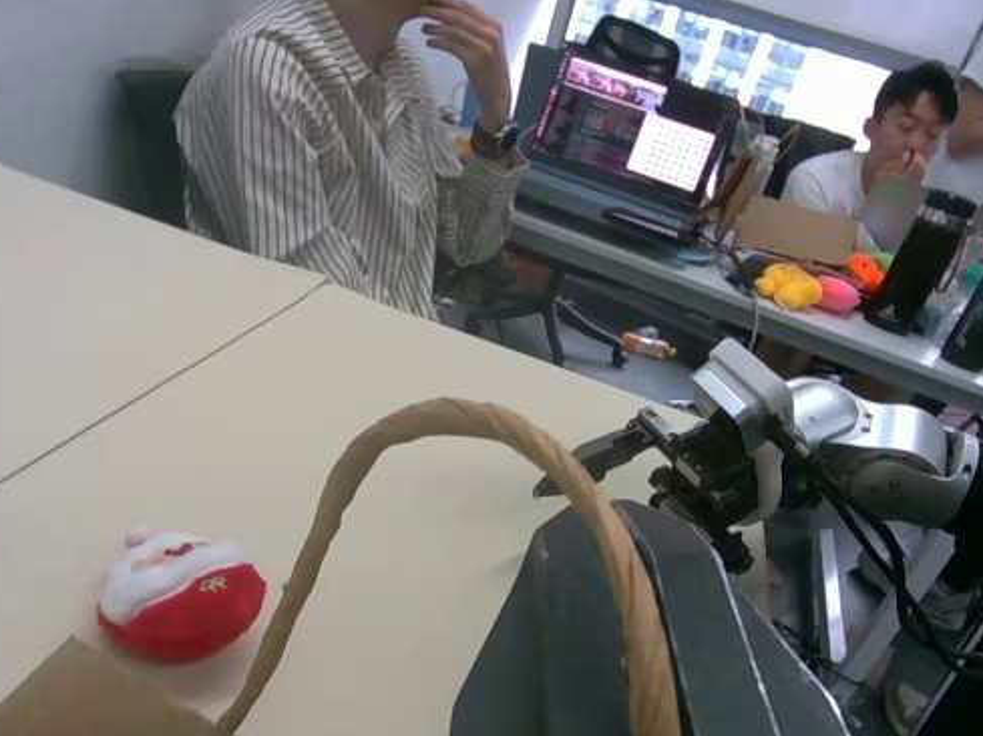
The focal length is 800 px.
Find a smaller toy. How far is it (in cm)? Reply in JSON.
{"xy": [183, 596], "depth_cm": 31.4}
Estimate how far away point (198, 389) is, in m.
0.518
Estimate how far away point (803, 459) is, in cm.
40.9
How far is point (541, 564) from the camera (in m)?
0.073
